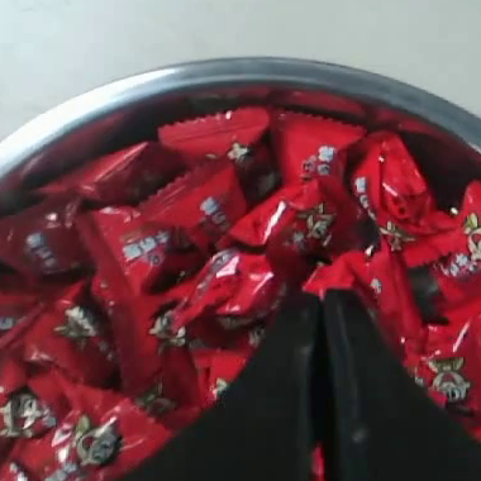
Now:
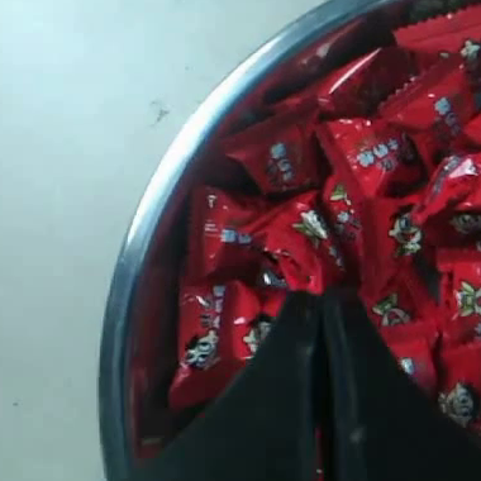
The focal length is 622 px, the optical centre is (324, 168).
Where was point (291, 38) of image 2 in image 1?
[50, 127]
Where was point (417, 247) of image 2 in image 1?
[182, 341]
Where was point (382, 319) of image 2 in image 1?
[146, 409]
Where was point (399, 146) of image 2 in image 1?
[170, 237]
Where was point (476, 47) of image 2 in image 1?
[244, 150]
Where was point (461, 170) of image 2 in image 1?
[227, 269]
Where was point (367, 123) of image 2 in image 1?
[135, 214]
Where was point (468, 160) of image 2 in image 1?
[235, 260]
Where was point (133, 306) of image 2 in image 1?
out of view
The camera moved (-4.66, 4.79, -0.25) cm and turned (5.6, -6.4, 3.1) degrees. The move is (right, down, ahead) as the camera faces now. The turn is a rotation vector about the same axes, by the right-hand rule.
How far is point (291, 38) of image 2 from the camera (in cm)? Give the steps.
Match in image 1: (50, 127)
Lens distortion: small
With the camera's turn undone = (50, 127) rotated by (-5.6, 6.4, -3.1) degrees = (129, 201)
Parallax in y = 201 - 38 = 163 px
Pixels from centre = 201 - 168 = 33 px
Depth = (focal length × move down - pixels from centre × move ahead) / parallax = (622 × 4.79 - 33 × (-0.25)) / 163 = (2979.38 - (-8.25)) / 163 = 2987.63 / 163 = 18.3 cm
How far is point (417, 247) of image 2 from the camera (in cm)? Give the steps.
Match in image 1: (182, 341)
Lens distortion: small
With the camera's turn undone = (182, 341) rotated by (-5.6, 6.4, -3.1) degrees = (261, 410)
Parallax in y = 410 - 247 = 163 px
Pixels from centre = 410 - 168 = 242 px
Depth = (focal length × move down - pixels from centre × move ahead) / parallax = (622 × 4.79 - 242 × (-0.25)) / 163 = (2979.38 - (-60.5)) / 163 = 3039.88 / 163 = 18.6 cm
